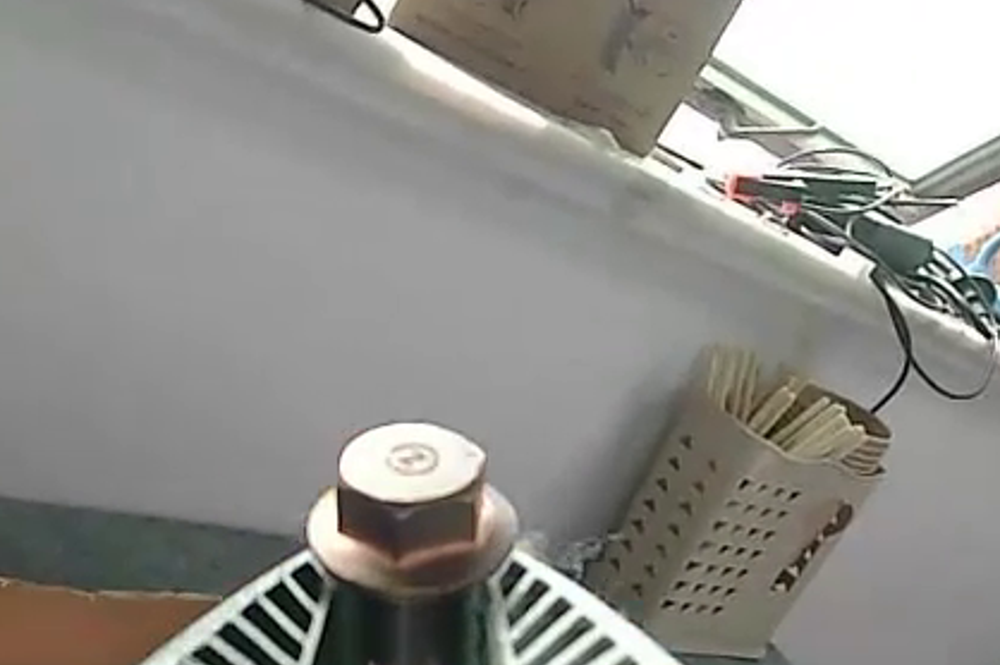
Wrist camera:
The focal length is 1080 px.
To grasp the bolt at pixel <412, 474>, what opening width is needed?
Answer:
around 1.6 cm
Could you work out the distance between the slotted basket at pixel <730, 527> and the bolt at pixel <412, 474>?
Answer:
around 59.7 cm
